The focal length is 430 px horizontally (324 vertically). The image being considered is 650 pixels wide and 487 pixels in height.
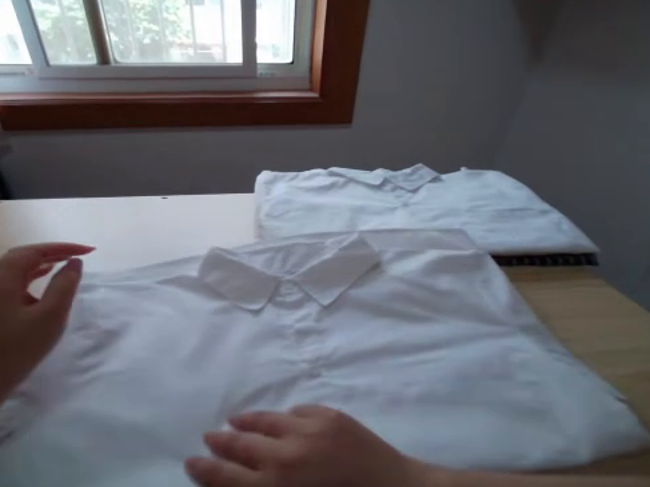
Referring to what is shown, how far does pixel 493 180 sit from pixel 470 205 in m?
0.144

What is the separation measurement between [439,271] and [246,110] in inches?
34.72

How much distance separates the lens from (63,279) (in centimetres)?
30.4

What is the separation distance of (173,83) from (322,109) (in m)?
0.415

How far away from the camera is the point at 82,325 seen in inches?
15.22

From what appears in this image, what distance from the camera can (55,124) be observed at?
99.3cm

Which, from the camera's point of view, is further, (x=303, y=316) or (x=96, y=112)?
(x=96, y=112)

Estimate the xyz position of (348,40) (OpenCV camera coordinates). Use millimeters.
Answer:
(61, -699, 1049)

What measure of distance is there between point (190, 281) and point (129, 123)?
836 mm

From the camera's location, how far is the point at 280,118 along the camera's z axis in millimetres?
1155

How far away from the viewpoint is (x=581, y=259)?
579 mm

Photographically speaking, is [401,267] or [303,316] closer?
[303,316]

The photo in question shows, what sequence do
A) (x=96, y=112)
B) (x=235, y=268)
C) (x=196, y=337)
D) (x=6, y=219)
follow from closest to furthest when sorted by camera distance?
(x=196, y=337) < (x=235, y=268) < (x=6, y=219) < (x=96, y=112)

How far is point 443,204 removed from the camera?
65.0 centimetres

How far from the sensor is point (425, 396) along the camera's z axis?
0.367m

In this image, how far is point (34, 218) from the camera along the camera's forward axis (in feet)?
1.849

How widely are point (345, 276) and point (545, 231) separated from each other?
30.1cm

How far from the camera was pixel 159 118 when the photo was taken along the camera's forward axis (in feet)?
3.481

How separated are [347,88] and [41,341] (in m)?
1.112

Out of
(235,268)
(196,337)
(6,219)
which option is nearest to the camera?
(196,337)

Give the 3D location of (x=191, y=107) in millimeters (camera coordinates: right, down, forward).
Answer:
(-355, -481, 1066)

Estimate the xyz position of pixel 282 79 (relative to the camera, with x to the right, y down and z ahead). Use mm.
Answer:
(-116, -607, 1125)
